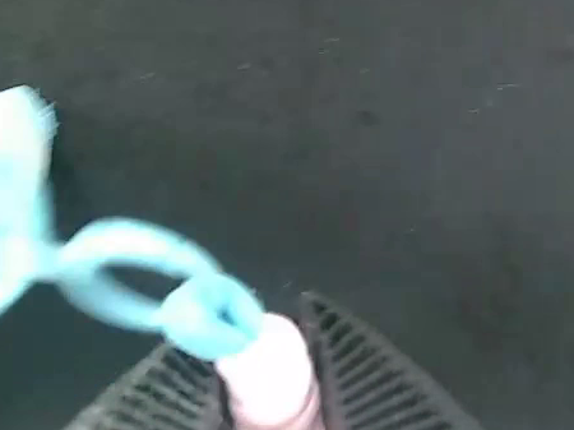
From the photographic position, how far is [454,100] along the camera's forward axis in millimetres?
324

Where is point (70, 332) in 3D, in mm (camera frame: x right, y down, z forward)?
(-98, 53, 268)

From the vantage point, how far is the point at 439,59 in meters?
0.326

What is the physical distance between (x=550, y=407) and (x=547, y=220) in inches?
4.03

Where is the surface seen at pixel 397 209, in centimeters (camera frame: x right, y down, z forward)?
(5.9, -0.3, 30.7)

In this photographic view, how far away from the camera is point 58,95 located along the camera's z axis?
0.938ft

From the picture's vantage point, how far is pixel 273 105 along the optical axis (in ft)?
0.999

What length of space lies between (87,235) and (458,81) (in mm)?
215

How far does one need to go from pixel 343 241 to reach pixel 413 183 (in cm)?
5.1

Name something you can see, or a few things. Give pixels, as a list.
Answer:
- blue zipper pull cord (126, 268)

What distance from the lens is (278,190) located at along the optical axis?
11.71 inches

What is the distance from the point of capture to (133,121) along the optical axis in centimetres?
29.0

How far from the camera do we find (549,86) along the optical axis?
336 millimetres

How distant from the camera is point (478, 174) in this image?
1.045ft

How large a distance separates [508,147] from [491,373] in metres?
0.125
